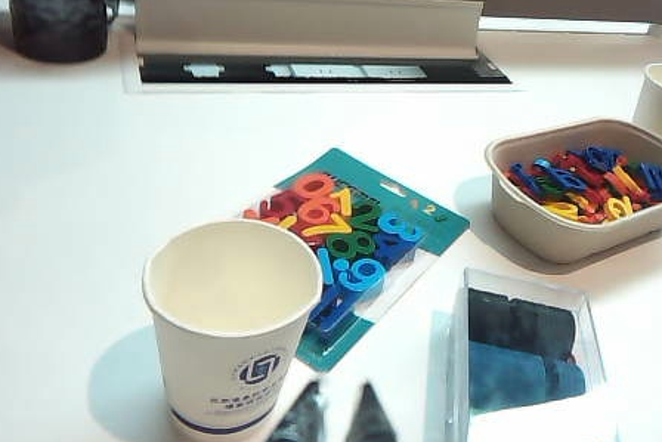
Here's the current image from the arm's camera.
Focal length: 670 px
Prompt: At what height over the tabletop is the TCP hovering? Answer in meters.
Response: about 0.22 meters

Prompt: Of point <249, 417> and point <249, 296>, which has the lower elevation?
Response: point <249, 417>

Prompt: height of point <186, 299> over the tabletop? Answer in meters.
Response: about 0.05 meters

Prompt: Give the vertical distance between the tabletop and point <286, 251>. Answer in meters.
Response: about 0.08 meters

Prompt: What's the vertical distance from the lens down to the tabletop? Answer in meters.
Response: about 0.30 meters

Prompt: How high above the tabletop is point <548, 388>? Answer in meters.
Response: about 0.04 meters

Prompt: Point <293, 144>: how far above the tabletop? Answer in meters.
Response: about 0.00 meters

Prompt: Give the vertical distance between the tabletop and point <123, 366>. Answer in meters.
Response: about 0.00 meters

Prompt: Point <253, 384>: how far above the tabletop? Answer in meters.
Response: about 0.05 meters

